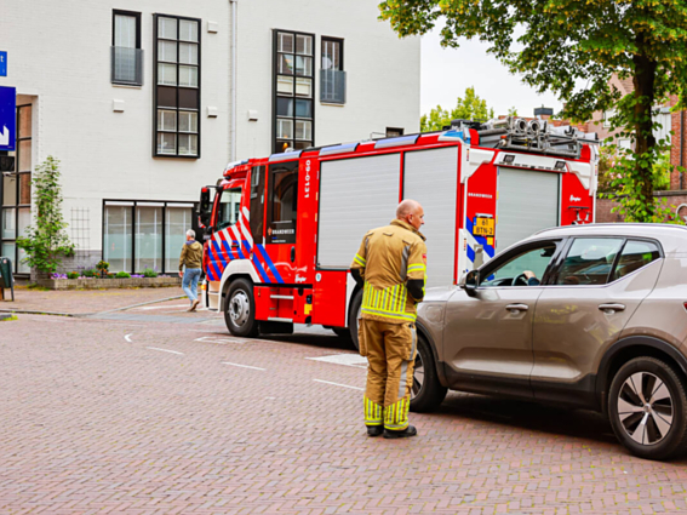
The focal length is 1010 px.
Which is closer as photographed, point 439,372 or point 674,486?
point 674,486

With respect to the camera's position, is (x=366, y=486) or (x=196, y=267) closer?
(x=366, y=486)

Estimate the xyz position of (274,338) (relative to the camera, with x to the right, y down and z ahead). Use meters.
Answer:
(-1.08, 1.28, 16.06)

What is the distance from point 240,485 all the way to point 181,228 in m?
26.8

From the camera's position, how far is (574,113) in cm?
1857

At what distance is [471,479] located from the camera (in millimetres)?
6685

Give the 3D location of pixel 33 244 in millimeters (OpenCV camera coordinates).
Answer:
(-8800, -384, 29311)

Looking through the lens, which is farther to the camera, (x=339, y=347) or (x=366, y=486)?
(x=339, y=347)

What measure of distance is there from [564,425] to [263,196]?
8.05 m

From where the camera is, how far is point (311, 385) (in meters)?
10.9

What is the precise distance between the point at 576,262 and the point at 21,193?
26652 millimetres

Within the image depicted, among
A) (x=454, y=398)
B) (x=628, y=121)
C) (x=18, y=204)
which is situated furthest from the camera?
(x=18, y=204)

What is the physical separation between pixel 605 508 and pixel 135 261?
27.1 m

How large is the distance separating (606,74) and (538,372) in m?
11.5

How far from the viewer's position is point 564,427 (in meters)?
8.56

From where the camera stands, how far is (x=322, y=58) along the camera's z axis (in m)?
35.7

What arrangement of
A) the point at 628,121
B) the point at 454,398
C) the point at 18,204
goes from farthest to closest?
the point at 18,204 > the point at 628,121 > the point at 454,398

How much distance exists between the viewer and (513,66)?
60.9 feet

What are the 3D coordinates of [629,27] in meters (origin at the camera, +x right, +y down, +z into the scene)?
(4.45, -3.58, 15.46)

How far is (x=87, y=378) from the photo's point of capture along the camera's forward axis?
11430mm

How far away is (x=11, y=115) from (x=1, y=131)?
50 cm

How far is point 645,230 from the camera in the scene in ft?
24.9

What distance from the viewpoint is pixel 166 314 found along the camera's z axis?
21505mm
